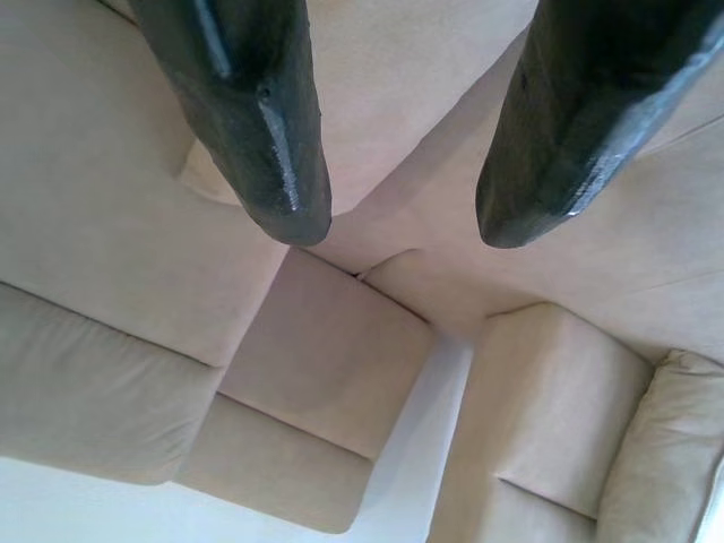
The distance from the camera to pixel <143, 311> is 0.65 m.
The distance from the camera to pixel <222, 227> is 0.67 m.
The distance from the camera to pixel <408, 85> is 0.45 m.
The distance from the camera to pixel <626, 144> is 0.06 m.
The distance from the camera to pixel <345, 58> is 0.41 m.
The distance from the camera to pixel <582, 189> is 0.07 m.
